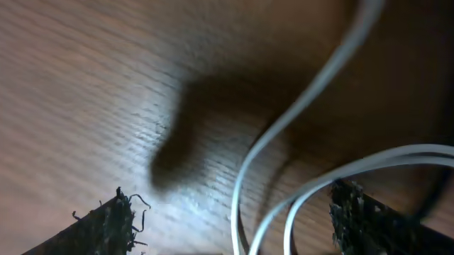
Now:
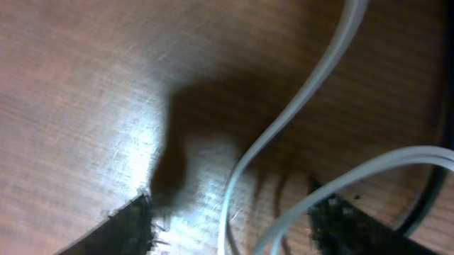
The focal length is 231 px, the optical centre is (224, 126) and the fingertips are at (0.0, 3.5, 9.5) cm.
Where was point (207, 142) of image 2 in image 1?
[221, 129]
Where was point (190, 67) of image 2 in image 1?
[210, 58]
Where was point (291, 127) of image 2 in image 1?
[301, 120]
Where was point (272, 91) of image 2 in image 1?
[285, 85]
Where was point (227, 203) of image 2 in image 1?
[237, 188]
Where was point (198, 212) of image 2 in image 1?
[209, 195]
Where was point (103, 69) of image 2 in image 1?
[132, 56]
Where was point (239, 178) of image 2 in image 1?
[249, 165]
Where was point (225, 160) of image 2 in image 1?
[237, 147]
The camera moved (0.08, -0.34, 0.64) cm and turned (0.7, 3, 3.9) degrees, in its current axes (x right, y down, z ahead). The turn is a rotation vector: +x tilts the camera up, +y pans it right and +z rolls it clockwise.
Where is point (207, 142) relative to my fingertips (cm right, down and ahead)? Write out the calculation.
Same point in image 1: (221, 129)
Lens distortion: small
Corrected for the turn = (221, 129) rotated by (-0.7, -3, -3.9) degrees = (209, 132)
Disparity in y = 132 - 142 = -10 px
Pixels from centre = 132 - 126 = 6 px
Depth = (focal length · move down - pixels from centre · move ahead) / disparity = (231 · (-0.34) - 6 · 0.64) / (-10) = (-78.54 - 3.84) / (-10) = -82.38 / (-10) = 8.2 cm
Right of the camera = (x - centre x) · depth / focal length = (207 - 224) · 8.2 / 231 = -0.6 cm
Down from the camera = (y - centre y) · depth / focal length = (142 - 126) · 8.2 / 231 = 0.6 cm
From the fingertips = (right, down, depth) - fingertips = (-0.6, 0.6, 8.2) - (0.0, 3.5, 9.5) = (-0.6, -2.9, -1.3) cm
If I closed now, would that point be between the fingertips? no
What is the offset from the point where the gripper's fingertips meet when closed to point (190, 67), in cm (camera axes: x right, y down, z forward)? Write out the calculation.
Same point in image 1: (210, 58)
Lens distortion: small
Corrected for the turn = (210, 58) rotated by (-0.7, -3, -3.9) degrees = (193, 62)
Disparity in y = 62 - 67 = -5 px, too small to triangulate
Estimated depth ≈ 8.3 cm
Right of the camera = (x - centre x) · depth / focal length = (190 - 224) · 8.3 / 231 = -1.2 cm
Down from the camera = (y - centre y) · depth / focal length = (67 - 126) · 8.3 / 231 = -2.1 cm
From the fingertips = (right, down, depth) - fingertips = (-1.2, -2.1, 8.3) - (0.0, 3.5, 9.5) = (-1.2, -5.6, -1.2) cm
If I closed now, would that point be between the fingertips? no
